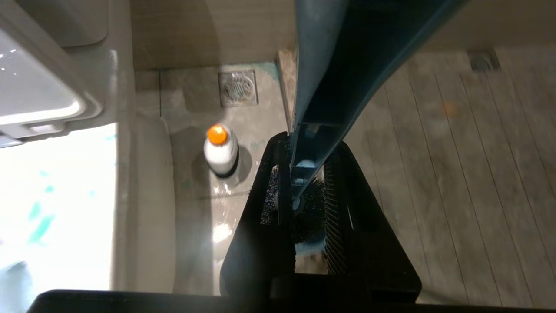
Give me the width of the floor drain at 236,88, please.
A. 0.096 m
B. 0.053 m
A
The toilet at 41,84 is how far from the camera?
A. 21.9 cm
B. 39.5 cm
A
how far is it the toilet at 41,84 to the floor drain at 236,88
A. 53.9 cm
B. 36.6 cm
A
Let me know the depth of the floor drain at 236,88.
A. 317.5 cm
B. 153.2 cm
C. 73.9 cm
C
